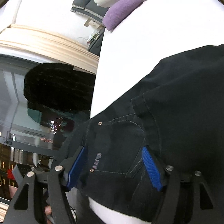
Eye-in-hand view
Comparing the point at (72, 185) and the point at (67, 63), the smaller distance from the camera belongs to the point at (72, 185).
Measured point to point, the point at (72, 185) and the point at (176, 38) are 0.337 m apart.
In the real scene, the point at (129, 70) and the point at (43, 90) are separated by 0.987 m, point to point.
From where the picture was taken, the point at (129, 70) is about 0.313 m away.
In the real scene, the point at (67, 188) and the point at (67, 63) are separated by 1.766 m, point to point.
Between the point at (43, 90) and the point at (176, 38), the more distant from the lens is the point at (43, 90).
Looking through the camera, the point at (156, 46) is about 0.241 m away.
